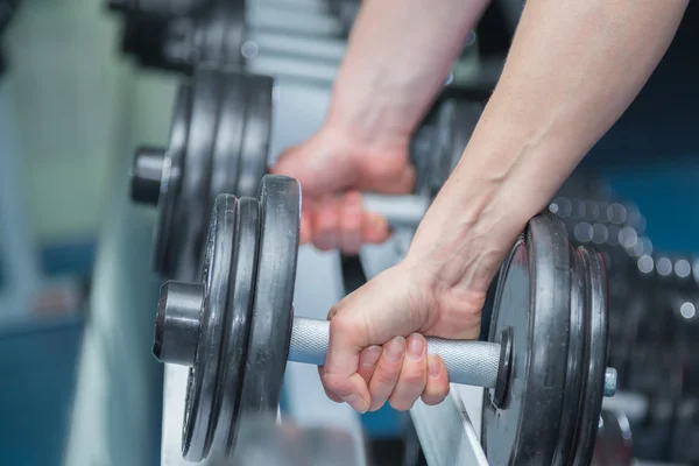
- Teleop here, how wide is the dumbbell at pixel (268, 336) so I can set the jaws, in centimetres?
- 27.7 cm
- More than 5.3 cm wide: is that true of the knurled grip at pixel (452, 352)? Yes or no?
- no
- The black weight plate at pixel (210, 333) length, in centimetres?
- 16.4 cm
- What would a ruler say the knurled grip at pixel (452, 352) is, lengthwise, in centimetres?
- 13.6 cm
